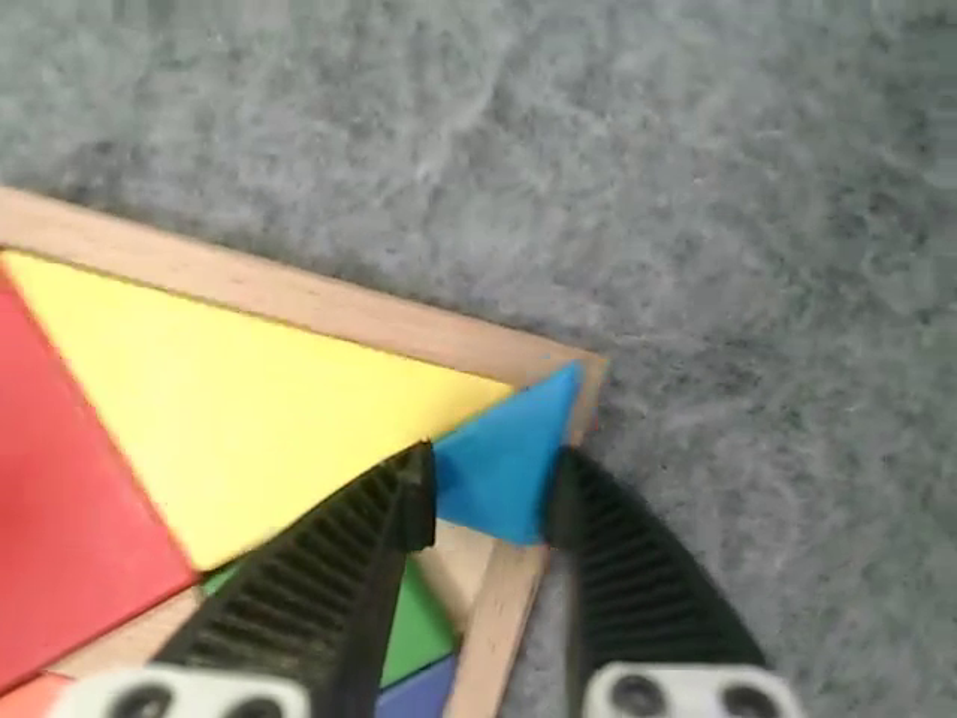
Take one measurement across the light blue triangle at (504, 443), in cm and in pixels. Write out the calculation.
Actual size: about 2.0 cm
Endpoints: (454, 431), (559, 456)
Size in the image = sqrt((559 - 454)^2 + (456 - 431)^2) = 108 px
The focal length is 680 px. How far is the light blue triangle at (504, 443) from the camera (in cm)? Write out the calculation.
Depth = focal length * actual size / size in the image = 680 * 2.0 / 108 = 12.6 cm
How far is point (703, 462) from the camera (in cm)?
13.5
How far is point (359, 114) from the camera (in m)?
0.13
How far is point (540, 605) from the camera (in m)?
0.14
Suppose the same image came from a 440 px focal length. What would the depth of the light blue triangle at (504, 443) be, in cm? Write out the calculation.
Depth = focal length * actual size / size in the image = 440 * 2.0 / 108 = 8.1 cm
